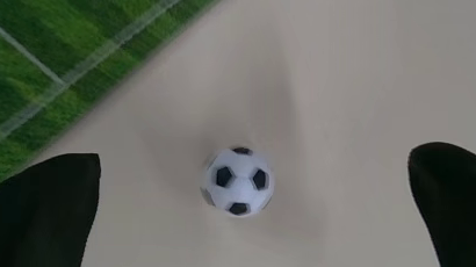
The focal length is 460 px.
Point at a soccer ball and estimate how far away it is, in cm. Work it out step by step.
Location: (237, 180)
Opposite edges: (208, 165), (271, 197)
Apparent span = sqrt((271 - 208)**2 + (197 - 165)**2) = 71 px
True span ~ 2.1 cm
Depth = focal length * true span / apparent span = 460 * 2.1 / 71 = 13.6 cm
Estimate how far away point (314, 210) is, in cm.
16.0
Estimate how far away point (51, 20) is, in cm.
18.0
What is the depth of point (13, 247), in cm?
6.2
